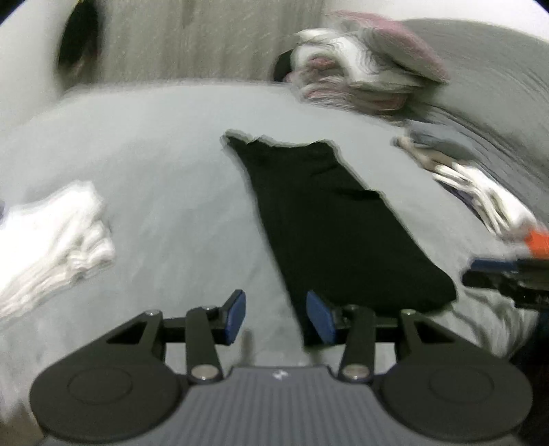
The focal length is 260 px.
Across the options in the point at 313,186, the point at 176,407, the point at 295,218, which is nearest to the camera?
the point at 176,407

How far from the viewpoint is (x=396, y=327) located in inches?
3.50

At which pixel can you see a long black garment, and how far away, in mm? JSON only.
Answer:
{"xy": [329, 223], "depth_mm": 304}

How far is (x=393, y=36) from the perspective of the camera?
0.67 m

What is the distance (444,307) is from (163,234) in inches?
12.29

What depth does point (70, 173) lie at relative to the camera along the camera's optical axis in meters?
0.33

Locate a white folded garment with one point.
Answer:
(51, 236)

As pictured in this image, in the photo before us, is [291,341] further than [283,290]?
No

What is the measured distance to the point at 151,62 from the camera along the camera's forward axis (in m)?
1.81

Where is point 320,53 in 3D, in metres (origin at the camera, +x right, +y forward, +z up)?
(0.181, 0.923, 0.827)

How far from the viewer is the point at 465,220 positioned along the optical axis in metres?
0.39

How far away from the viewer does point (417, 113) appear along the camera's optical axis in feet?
3.22

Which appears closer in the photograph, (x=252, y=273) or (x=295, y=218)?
(x=252, y=273)

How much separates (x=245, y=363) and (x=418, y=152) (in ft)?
2.14

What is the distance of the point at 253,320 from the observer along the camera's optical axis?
0.20 metres

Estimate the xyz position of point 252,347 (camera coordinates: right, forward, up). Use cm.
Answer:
(-2.1, 17.9, -8.2)

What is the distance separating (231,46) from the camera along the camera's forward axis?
1937 mm

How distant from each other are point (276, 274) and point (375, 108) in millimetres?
1112

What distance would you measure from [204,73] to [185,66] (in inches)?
8.50

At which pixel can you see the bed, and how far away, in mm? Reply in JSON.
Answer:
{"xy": [154, 154], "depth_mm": 403}
